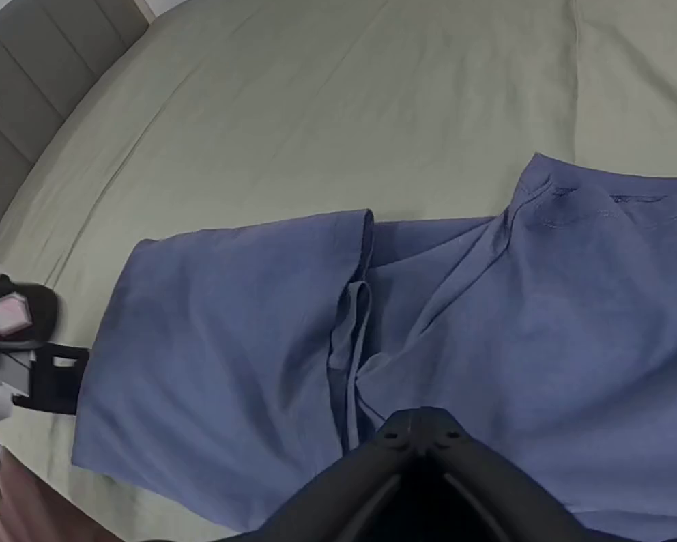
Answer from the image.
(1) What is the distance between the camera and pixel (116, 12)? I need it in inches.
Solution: 34.8 in.
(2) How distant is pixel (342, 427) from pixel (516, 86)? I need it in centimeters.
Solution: 25.7 cm.
